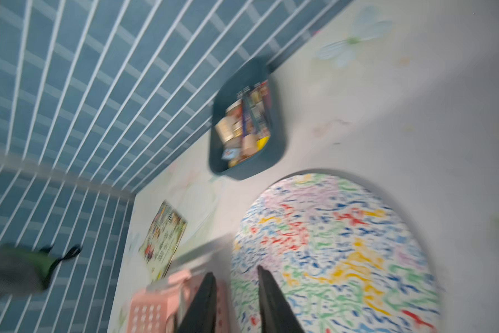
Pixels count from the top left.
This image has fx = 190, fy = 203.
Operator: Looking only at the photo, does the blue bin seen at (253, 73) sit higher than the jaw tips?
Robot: yes
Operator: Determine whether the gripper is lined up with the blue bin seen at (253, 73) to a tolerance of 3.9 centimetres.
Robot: no
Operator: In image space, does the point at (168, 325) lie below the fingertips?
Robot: yes
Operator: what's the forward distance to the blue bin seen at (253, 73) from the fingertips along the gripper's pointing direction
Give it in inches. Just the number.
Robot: 16.8
